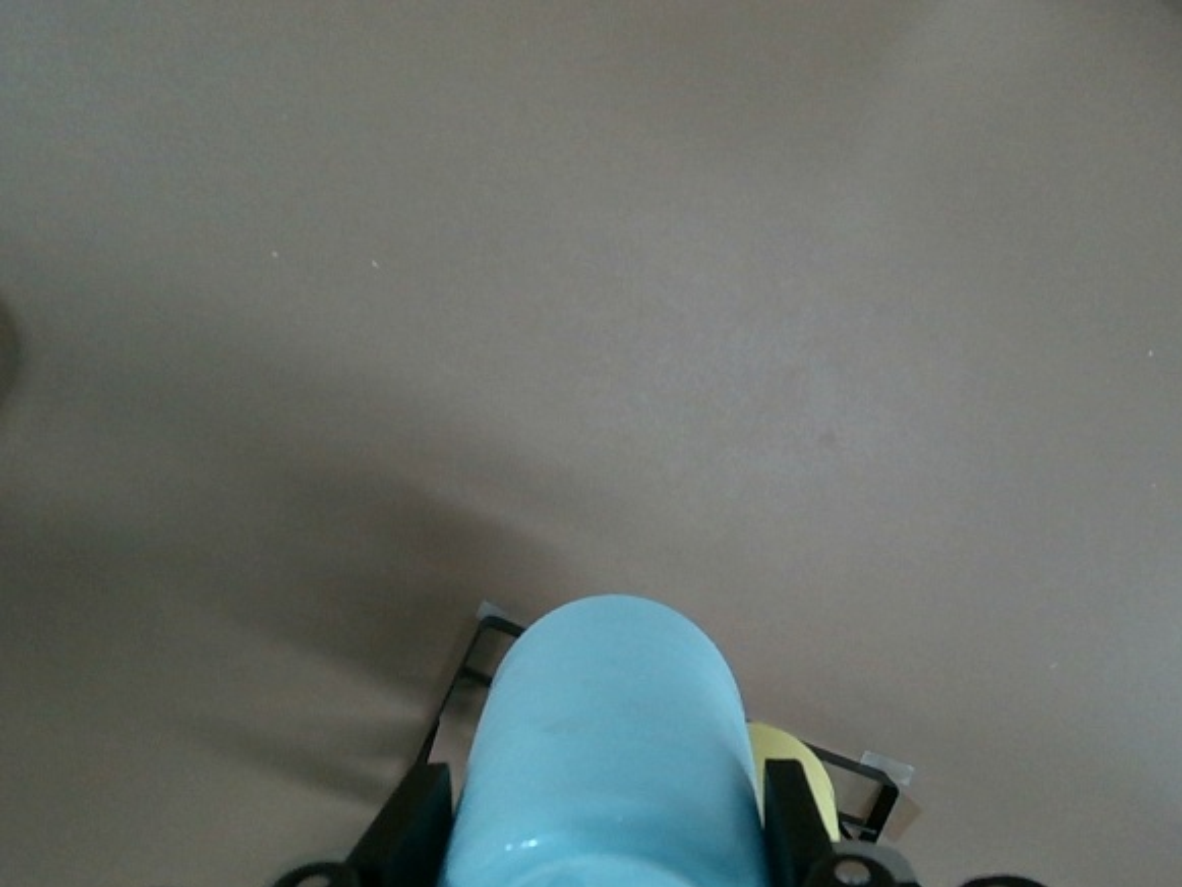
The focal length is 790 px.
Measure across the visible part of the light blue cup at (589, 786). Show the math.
Actual span ≈ 4.8 cm
Opposite edges: (466, 786), (751, 786)
Span in pixels = 751 − 466 = 285 px
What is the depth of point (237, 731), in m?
0.355
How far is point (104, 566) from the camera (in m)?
0.336
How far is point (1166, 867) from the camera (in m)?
0.455
